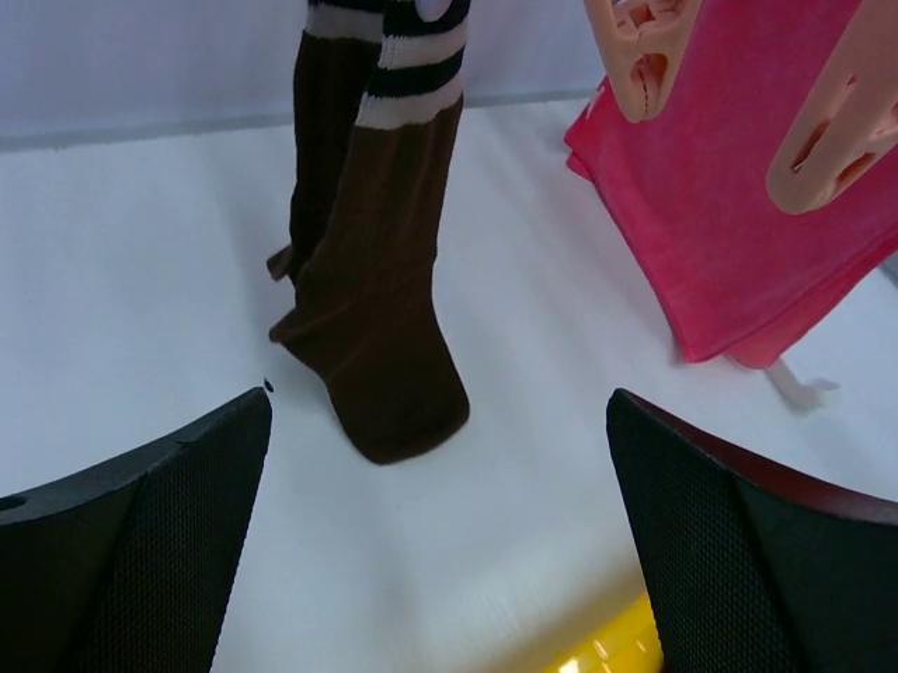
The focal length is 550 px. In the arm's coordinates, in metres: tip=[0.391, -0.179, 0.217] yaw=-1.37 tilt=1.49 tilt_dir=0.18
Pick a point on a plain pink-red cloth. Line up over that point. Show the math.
Plain pink-red cloth: at (744, 274)
Going straight down, the gripper lands at: (355, 568)
Gap right in the image ≈ 0.275 m
Gap up in the image ≈ 0.217 m
Image right, in the arm's axes = (cos(yaw), sin(yaw)) = (cos(-1.37), sin(-1.37)) = (0.199, -0.980)
Image up, in the arm's axes = (-sin(yaw), cos(yaw)) = (0.980, 0.199)
Move = gap right × image right + gap up × image up = 0.275 × (0.199, -0.980) + 0.217 × (0.980, 0.199) = (0.267, -0.226) m
New position = tip + move = (0.391, -0.179) + (0.267, -0.226) = (0.658, -0.405) m
Distance to move = √(0.267² + (-0.226)²) = 0.350 m
Already lined up (within 0.02 m)? 0.350 ≥ 0.02, so no
